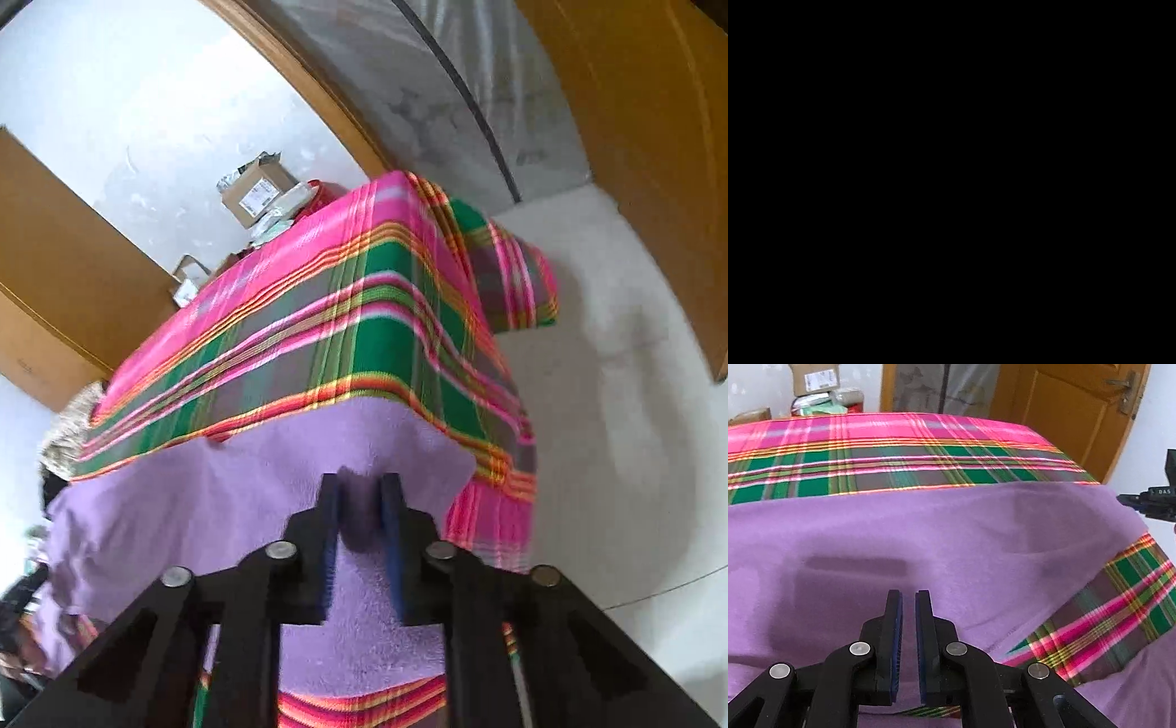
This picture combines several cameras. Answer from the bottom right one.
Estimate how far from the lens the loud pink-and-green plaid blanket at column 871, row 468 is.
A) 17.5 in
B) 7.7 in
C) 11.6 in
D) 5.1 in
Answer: C
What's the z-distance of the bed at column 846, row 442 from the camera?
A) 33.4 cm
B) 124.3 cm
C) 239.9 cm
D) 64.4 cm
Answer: A
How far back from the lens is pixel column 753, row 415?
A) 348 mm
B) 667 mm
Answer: B
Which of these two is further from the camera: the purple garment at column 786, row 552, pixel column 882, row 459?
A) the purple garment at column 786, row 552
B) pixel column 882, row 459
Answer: B
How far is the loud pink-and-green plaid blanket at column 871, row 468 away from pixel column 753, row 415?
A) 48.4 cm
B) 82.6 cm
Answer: B
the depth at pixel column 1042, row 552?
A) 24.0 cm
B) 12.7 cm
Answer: A
